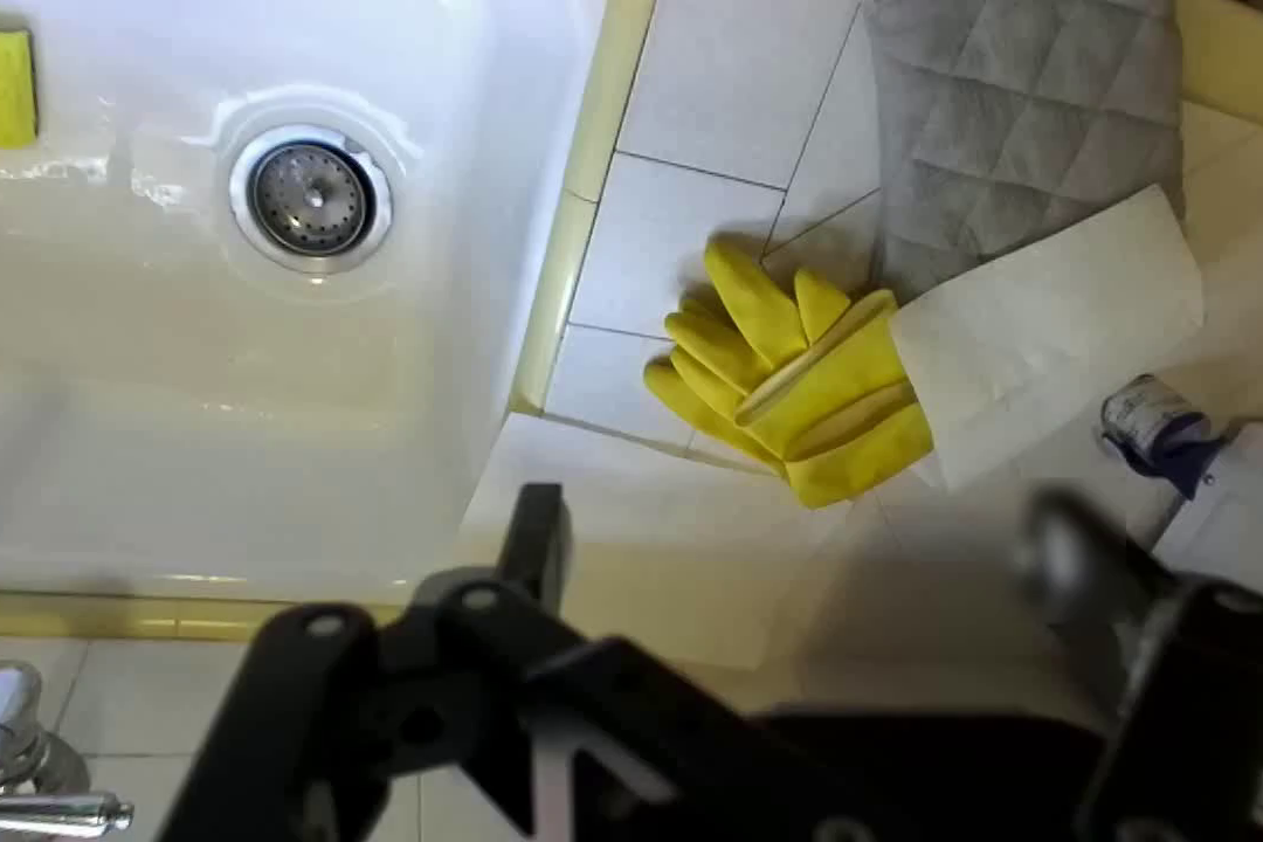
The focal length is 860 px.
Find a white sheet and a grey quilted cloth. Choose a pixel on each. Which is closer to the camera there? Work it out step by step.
White sheet: at (1047, 328), depth ≈ 53.0 cm
Grey quilted cloth: at (1025, 128), depth ≈ 47.5 cm
Comparison: 47.5 < 53.0
Closer to the camera: grey quilted cloth
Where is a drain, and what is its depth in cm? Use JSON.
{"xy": [312, 198], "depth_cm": 63.3}
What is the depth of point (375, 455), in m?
0.72
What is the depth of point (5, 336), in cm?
63.1
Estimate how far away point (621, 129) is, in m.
0.47
